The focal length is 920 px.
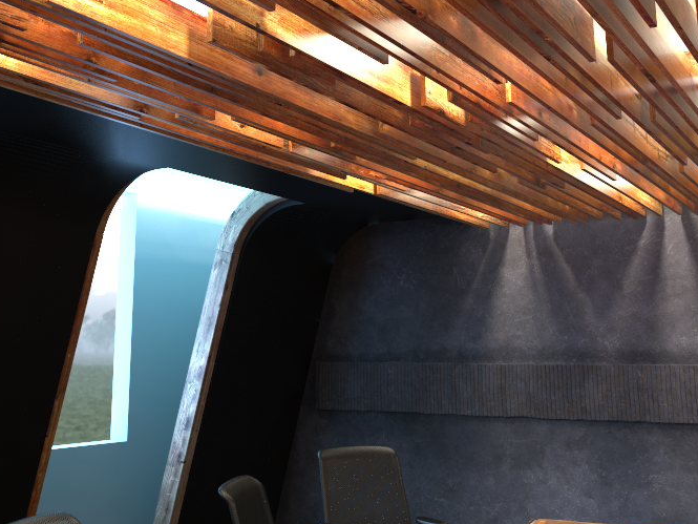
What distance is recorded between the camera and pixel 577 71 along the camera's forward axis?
384 centimetres

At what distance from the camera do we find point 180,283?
9.06m

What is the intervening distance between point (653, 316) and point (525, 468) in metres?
1.68

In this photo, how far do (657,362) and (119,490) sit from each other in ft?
15.3

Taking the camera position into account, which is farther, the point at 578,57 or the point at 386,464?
the point at 386,464

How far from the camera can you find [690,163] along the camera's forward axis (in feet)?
19.9

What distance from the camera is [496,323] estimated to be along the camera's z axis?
27.6ft

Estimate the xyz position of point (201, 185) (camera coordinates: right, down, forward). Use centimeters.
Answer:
(-153, -79, 941)

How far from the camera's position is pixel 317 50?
347 centimetres

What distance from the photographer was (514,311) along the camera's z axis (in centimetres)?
833

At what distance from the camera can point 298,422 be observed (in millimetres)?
9317

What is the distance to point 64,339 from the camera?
20.9 feet

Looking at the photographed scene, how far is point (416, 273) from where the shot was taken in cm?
882

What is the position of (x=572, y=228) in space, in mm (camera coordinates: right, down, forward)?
(1929, -302, 8136)

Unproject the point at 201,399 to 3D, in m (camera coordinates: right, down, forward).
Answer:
(-1.25, 1.15, 7.91)

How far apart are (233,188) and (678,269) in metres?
4.55

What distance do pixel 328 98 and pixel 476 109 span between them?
70 cm

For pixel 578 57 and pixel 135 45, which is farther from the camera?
pixel 578 57

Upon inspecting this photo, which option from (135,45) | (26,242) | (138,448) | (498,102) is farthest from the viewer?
(138,448)

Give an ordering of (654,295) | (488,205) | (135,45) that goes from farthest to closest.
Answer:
(654,295) > (488,205) > (135,45)

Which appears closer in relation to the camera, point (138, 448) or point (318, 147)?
point (318, 147)

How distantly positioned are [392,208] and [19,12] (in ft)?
17.2

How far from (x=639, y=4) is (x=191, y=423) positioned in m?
5.85
